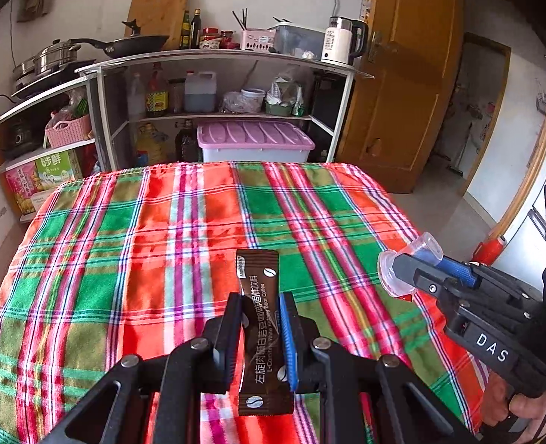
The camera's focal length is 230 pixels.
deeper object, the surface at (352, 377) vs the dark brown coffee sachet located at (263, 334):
The dark brown coffee sachet located at (263, 334).
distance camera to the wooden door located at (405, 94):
39 in.
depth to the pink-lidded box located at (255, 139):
39 in.
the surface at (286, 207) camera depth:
12 in.
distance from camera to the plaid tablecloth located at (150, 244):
8 in.
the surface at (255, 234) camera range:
10 in.
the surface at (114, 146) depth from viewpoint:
29 in.
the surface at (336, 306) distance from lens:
8 in.
